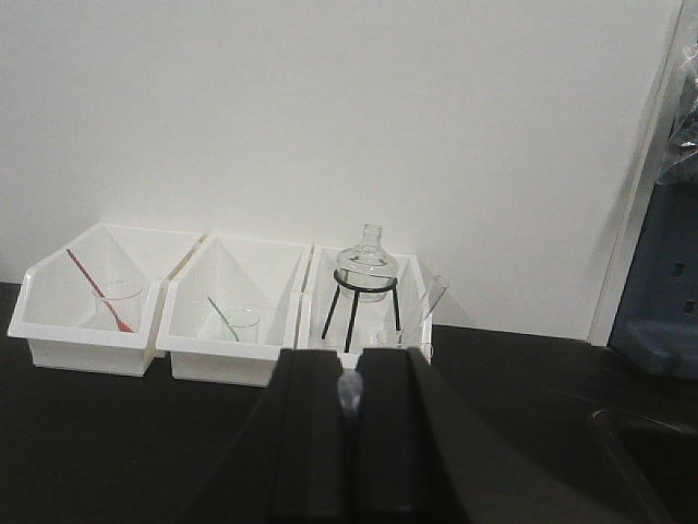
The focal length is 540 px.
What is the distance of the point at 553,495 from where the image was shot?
0.068 meters

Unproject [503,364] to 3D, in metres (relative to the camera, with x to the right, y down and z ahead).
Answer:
(0.216, 0.165, 0.750)

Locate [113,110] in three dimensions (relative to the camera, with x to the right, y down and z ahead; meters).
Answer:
(-0.316, -0.182, 0.731)

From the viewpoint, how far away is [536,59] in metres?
0.704

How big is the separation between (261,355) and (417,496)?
540mm

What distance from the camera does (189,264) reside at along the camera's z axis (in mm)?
682

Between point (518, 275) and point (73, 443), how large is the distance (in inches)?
24.13

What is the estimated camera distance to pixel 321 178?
0.761 meters

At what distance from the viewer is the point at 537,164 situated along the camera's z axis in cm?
75.1

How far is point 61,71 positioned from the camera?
71.4 cm

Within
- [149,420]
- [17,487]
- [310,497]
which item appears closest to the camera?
[310,497]

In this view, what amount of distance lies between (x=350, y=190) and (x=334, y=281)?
0.431ft

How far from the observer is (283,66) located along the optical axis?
0.709 metres

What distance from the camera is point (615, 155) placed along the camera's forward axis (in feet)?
2.448

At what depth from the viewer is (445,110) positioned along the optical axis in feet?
2.385

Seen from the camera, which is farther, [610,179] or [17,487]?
[610,179]

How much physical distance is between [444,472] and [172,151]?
740 millimetres

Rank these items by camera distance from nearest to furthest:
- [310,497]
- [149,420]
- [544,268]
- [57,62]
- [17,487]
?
[310,497], [17,487], [149,420], [57,62], [544,268]

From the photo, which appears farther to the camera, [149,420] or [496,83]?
[496,83]

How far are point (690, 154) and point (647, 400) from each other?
0.318 metres

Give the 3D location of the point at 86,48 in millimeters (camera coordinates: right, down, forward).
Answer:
(-339, -256, 704)

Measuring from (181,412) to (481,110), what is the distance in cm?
52.9

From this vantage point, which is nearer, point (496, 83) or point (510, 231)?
point (496, 83)
